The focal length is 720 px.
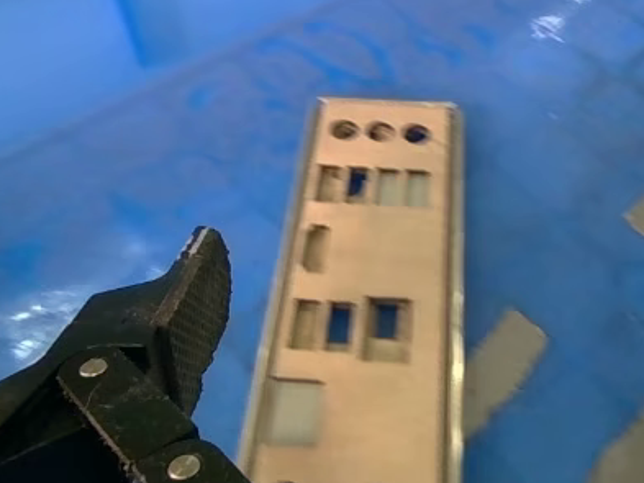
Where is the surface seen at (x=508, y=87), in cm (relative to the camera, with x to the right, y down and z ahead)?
(6.4, -5.3, 23.8)

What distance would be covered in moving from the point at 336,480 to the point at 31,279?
0.12m

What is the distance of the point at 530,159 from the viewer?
0.22 m

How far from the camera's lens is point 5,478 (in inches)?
4.14

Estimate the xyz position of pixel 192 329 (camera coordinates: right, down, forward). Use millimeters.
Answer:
(-23, 16, 136)

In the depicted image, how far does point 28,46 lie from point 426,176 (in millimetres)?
141

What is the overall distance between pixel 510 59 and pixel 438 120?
50 millimetres

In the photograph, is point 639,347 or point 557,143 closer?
point 639,347

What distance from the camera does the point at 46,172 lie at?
257 millimetres

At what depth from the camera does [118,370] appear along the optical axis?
11.2cm

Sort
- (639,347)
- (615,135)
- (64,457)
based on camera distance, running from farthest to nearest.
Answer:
(615,135)
(639,347)
(64,457)

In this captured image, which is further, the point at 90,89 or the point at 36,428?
the point at 90,89

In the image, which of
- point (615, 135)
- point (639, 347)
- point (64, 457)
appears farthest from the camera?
point (615, 135)

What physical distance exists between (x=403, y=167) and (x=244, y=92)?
0.08 m

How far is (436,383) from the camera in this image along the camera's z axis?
0.552 feet

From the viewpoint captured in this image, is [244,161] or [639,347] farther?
[244,161]

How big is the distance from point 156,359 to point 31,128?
0.563 ft

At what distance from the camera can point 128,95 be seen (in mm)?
274

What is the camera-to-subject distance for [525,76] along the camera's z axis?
0.788 feet

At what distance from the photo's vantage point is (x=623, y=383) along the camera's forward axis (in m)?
0.17

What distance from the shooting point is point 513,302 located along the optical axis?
0.19m

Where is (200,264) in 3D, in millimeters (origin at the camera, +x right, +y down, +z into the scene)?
(-23, 4, 143)

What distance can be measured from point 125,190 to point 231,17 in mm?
80
